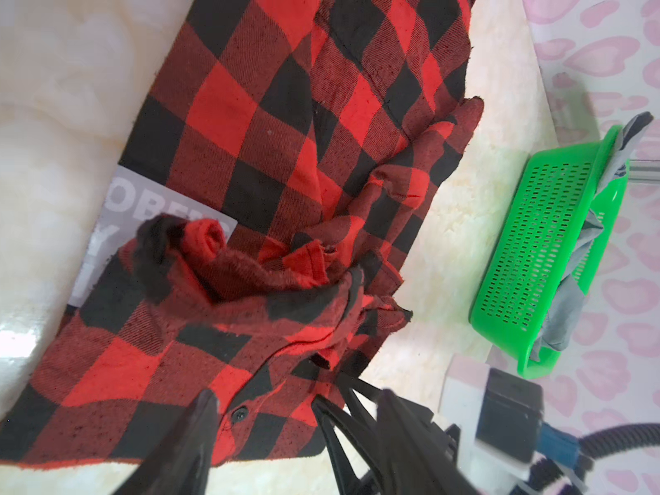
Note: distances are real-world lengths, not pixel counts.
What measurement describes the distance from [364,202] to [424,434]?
0.620ft

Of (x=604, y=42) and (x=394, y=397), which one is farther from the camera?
(x=604, y=42)

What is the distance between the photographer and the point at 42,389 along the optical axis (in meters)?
0.125

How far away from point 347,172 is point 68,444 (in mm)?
256

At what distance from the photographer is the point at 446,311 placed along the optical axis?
1.498ft

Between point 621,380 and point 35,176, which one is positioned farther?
point 621,380

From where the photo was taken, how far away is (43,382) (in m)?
0.125

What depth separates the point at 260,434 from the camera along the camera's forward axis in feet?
0.759

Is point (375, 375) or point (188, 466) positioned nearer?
point (188, 466)

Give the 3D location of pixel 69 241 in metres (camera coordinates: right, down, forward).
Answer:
(-0.140, -0.003, 0.132)

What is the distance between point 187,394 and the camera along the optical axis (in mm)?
173

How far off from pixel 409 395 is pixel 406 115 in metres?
0.377

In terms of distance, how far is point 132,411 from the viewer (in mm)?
155

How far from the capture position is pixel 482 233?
1.549 ft

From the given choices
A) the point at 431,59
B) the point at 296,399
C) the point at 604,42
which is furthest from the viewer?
the point at 604,42

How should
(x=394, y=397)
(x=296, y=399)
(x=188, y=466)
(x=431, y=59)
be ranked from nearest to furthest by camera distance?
(x=188, y=466), (x=394, y=397), (x=296, y=399), (x=431, y=59)

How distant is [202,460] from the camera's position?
76mm

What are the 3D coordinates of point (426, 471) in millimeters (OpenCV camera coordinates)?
(21, 46, 63)

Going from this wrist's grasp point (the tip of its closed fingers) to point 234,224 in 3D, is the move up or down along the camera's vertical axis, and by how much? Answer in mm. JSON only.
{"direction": "up", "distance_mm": 66}

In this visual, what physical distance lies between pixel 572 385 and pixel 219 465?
2.301 feet

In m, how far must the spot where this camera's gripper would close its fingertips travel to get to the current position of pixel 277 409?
0.169

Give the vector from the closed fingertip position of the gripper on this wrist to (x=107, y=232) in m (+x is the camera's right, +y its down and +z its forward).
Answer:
(-0.104, -0.058, 0.038)

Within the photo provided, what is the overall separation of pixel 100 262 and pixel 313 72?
0.182m

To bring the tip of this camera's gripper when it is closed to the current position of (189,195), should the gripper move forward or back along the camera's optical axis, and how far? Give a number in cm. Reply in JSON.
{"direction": "forward", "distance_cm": 6.3}

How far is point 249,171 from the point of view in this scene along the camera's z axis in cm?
18.3

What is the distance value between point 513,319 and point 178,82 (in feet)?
1.675

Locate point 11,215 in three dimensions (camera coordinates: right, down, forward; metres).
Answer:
(-0.153, -0.014, 0.115)
